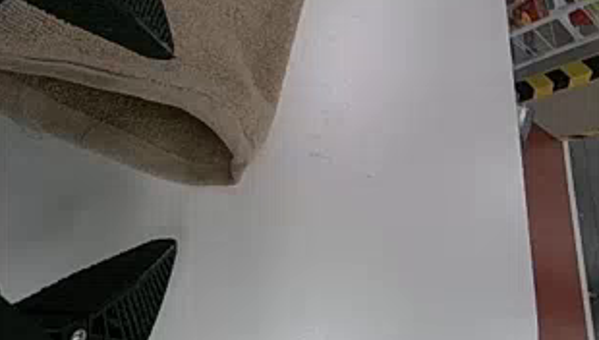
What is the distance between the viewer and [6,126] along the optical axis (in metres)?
0.194

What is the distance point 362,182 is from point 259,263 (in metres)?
0.108

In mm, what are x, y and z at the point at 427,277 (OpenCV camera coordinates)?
(107, 89, 346)

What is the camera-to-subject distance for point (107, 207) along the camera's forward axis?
0.212 metres

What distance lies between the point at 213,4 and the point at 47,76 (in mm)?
103

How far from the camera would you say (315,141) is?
0.301 m

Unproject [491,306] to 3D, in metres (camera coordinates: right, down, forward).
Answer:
(0.185, 0.131, 0.395)

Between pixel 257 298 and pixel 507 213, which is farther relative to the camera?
pixel 507 213

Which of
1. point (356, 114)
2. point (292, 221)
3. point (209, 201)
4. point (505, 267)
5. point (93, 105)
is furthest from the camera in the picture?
point (505, 267)

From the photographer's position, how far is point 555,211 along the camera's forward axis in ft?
8.461

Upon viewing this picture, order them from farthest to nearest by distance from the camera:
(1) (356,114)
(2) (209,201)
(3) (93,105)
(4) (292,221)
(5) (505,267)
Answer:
(5) (505,267), (1) (356,114), (4) (292,221), (2) (209,201), (3) (93,105)

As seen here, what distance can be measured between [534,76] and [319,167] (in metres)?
2.320

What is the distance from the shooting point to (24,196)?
19.3 cm

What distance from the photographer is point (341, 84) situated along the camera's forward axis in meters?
0.329

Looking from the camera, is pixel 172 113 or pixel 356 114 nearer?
pixel 172 113

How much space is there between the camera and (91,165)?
212 millimetres

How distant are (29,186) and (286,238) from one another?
0.456 feet

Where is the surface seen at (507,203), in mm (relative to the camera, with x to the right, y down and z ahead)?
(232, 38, 452)

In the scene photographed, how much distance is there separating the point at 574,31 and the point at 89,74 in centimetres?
231.0

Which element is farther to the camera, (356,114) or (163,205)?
(356,114)

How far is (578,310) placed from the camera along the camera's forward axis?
247.1 cm

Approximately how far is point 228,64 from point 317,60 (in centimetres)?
9.6

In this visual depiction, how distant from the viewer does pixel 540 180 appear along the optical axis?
2.546 m
